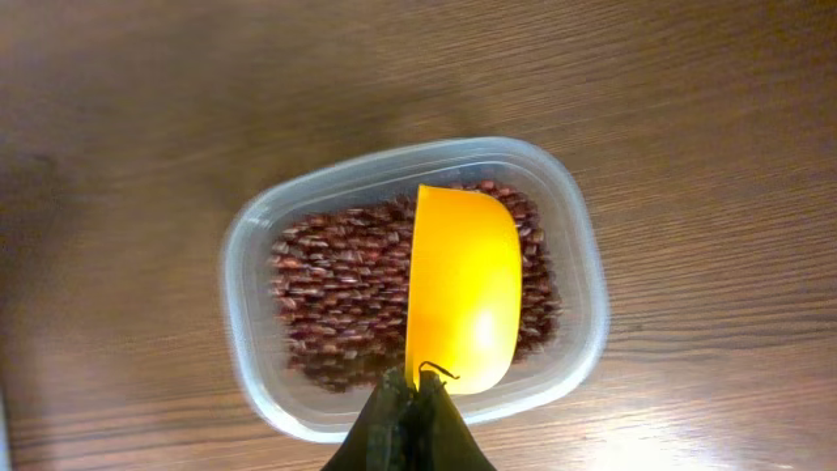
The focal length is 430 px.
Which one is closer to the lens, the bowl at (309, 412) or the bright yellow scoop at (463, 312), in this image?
I'd say the bright yellow scoop.
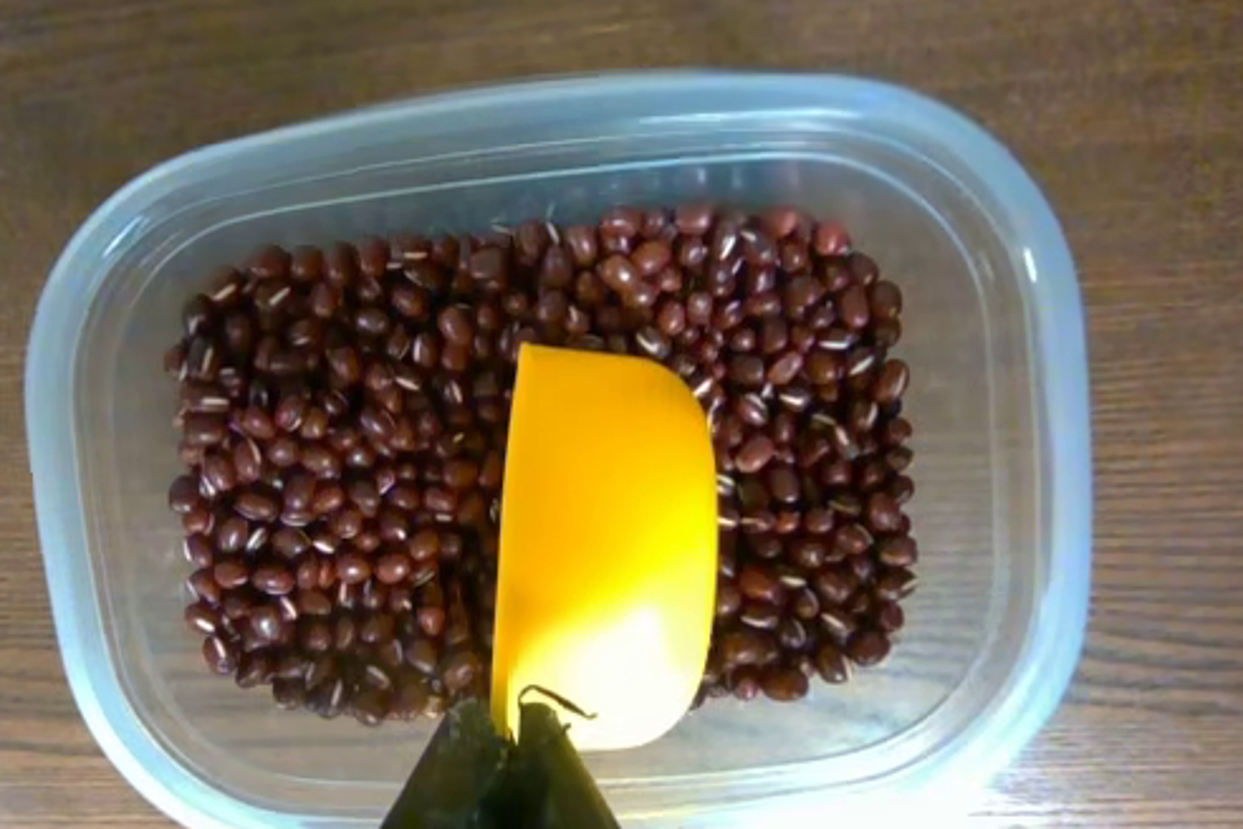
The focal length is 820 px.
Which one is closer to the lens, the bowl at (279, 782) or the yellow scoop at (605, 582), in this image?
I'd say the yellow scoop.
